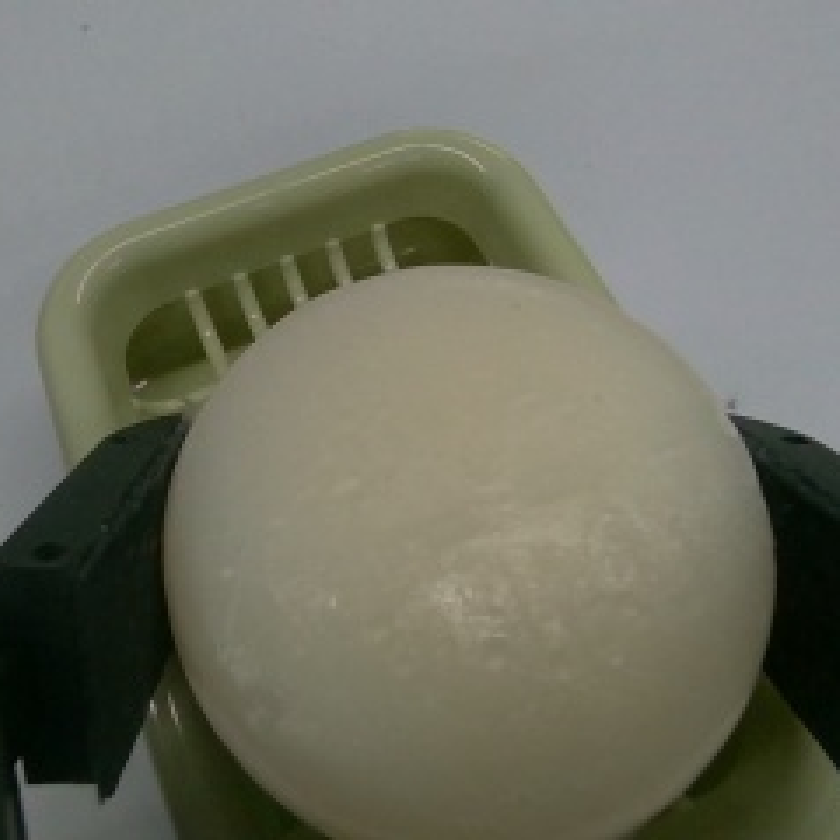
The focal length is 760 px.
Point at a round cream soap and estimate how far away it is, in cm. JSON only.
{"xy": [474, 544], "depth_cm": 6.9}
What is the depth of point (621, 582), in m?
0.069
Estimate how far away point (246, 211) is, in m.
0.125
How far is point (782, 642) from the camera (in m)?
0.082
